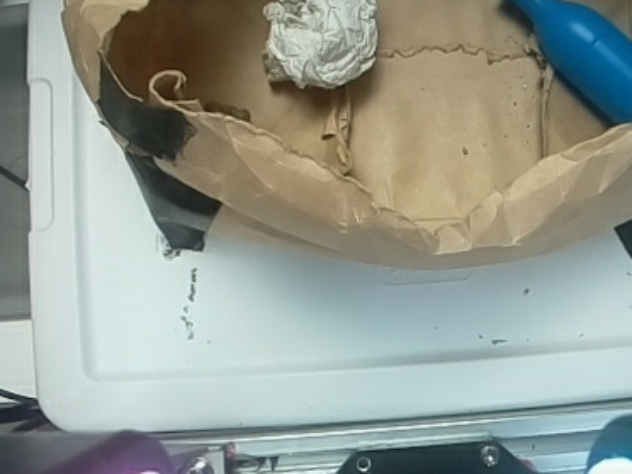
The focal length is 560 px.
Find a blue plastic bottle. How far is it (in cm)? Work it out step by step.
Location: (586, 50)
Edge pixels: (560, 73), (607, 21)
Size in pixels = sqrt((607 - 560)**2 + (73 - 21)**2) = 70 px
True size ~ 3.1 cm
Depth = focal length * true size / size in pixels = 560 * 3.1 / 70 = 24.8 cm
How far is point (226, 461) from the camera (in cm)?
27.0
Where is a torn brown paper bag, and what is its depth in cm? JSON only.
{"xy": [454, 157], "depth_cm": 28.5}
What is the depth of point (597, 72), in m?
0.262
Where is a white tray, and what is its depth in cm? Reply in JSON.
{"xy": [255, 330], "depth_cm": 27.8}
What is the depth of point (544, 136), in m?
0.280
